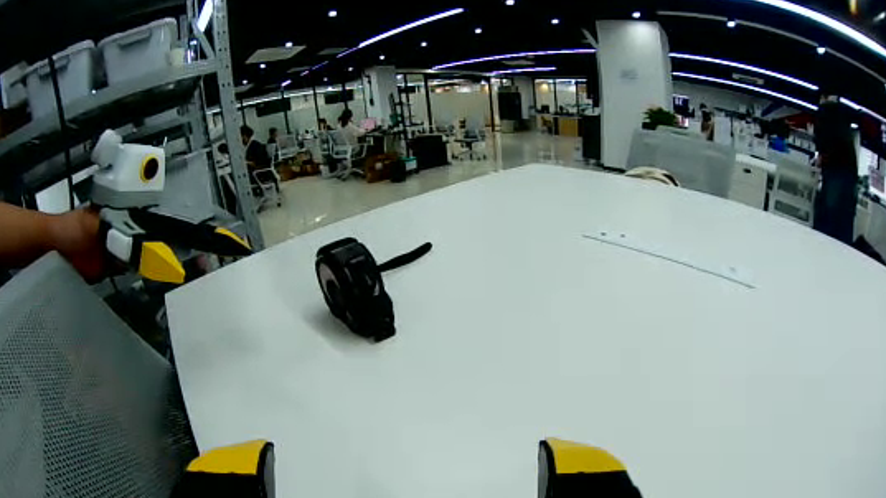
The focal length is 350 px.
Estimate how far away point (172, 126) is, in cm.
165.6
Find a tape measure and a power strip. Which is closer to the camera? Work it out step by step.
Tape measure: pixel (355, 286), depth ≈ 32.2 cm
Power strip: pixel (667, 256), depth ≈ 41.3 cm
Depths: 32.2 < 41.3
Answer: tape measure
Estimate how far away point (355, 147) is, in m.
5.221
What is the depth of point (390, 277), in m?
0.455
